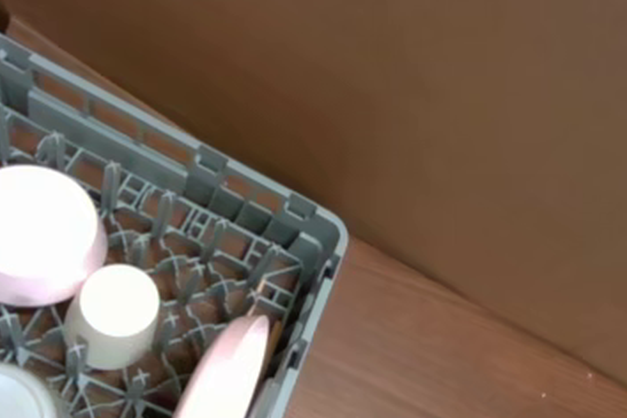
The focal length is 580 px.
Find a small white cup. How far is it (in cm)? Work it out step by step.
Pixel: (114, 309)
Edges: (70, 306), (154, 327)
Apparent span = sqrt((154 - 70)^2 + (327 - 306)^2) = 87 px
Real span: about 6.2 cm
Distance = focal length * real span / apparent span = 580 * 6.2 / 87 = 41.3 cm
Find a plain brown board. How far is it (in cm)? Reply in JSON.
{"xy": [613, 137], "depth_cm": 44.5}
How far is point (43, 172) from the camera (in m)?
0.467
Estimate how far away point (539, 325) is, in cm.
71.8
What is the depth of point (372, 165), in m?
0.565
